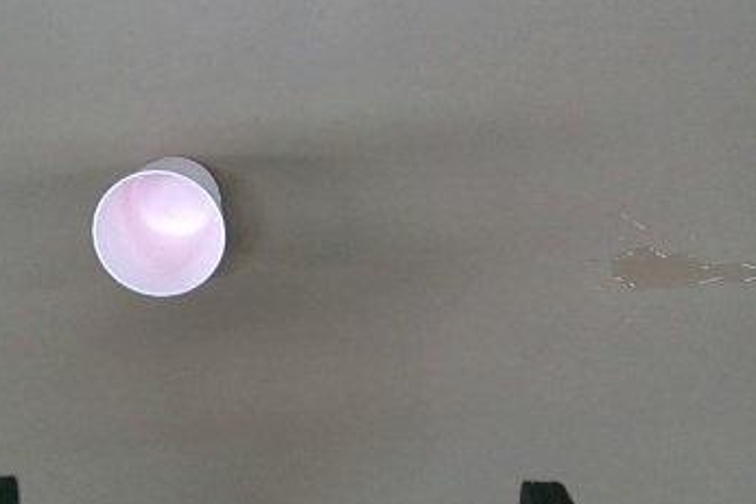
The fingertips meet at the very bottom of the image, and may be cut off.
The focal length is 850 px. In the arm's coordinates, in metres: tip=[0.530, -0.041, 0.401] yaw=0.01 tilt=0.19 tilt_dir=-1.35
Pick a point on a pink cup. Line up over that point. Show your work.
Pink cup: at (158, 223)
Where the gripper would land: (284, 104)
Error right in the image ≈ -0.086 m
Error up in the image ≈ -0.073 m
Image right, in the arm's axes = (cos(yaw), sin(yaw)) = (cos(0.01), sin(0.01)) = (1.000, 0.010)
Image up, in the arm's axes = (-sin(yaw), cos(yaw)) = (-0.010, 1.000)
Move = error right × image right + error up × image up = -0.086 × (1.000, 0.010) + (-0.073) × (-0.010, 1.000) = (-0.085, -0.074) m
New position = tip + move = (0.530, -0.041) + (-0.085, -0.074) = (0.445, -0.115) m
Distance to move = √((-0.085)² + (-0.074)²) = 0.113 m
Lined up before the move (within 0.02 m)? 0.113 ≥ 0.02, so no
